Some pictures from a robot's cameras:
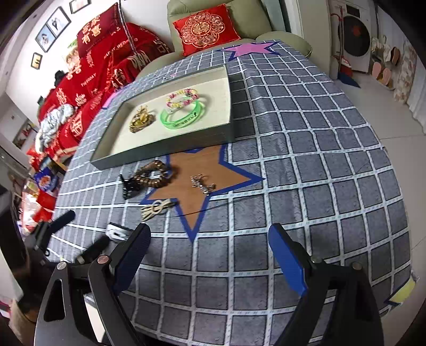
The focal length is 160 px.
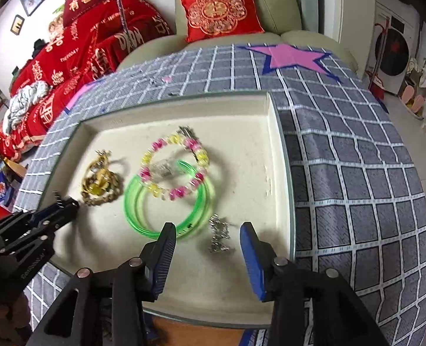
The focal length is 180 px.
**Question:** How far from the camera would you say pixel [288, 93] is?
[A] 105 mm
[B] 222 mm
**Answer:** B

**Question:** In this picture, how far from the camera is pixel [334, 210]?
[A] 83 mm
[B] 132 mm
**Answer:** B

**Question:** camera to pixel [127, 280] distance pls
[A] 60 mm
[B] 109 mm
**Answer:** A

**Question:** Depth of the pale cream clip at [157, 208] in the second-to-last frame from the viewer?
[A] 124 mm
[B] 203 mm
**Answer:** B

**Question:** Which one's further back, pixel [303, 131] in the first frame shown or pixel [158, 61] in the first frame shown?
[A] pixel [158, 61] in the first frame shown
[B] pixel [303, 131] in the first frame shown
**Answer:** A

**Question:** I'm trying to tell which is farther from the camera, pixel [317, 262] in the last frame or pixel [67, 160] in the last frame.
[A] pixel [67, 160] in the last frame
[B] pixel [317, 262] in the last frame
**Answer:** A

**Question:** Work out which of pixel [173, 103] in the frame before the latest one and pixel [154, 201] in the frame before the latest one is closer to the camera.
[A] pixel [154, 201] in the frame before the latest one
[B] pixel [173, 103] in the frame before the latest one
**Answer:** A

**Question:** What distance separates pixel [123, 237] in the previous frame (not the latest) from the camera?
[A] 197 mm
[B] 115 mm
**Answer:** A

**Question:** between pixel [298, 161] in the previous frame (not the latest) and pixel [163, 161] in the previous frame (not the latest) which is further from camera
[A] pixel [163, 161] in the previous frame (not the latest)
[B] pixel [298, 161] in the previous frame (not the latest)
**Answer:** A

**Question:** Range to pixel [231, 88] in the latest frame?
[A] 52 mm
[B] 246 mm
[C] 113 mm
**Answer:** B

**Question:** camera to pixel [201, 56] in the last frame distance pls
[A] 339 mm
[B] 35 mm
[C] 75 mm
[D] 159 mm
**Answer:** A

